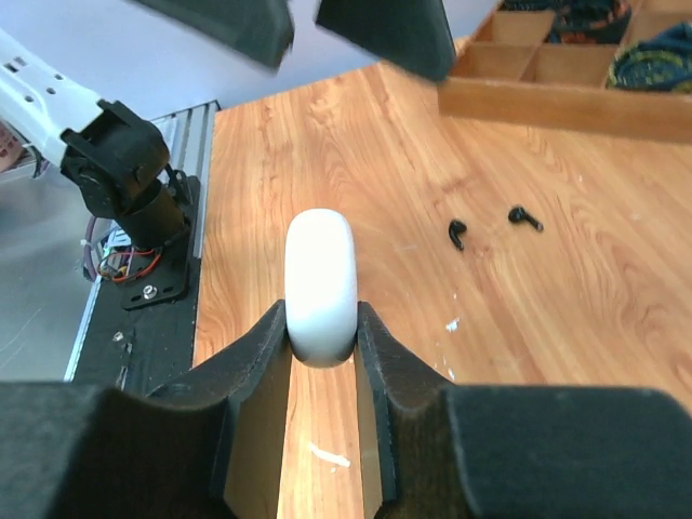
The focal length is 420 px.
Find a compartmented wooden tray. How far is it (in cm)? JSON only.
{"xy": [562, 97], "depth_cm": 43.0}
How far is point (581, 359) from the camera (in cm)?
29.7
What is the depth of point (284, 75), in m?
0.672
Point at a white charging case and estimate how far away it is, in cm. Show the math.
Position in the image: (320, 270)
Endpoints: (321, 209), (321, 367)
Apparent size = 367 - 209 = 158 px
True size ≈ 4.6 cm
Depth = focal length * true size / apparent size = 420 * 4.6 / 158 = 12.2 cm
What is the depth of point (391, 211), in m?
0.436
